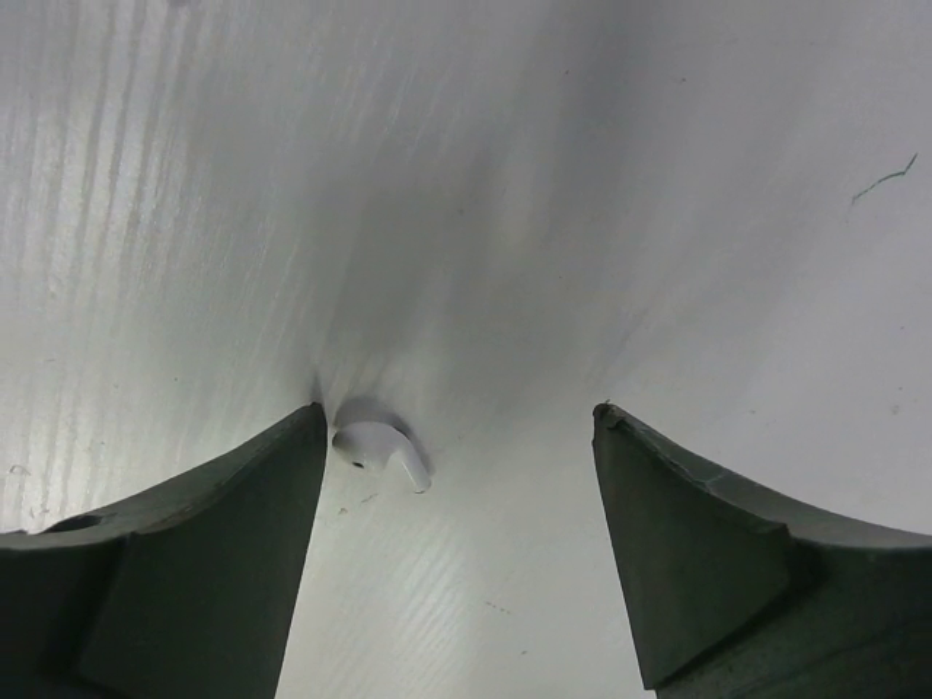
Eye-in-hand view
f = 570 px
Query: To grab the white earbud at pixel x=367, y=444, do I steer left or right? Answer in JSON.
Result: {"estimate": "left"}
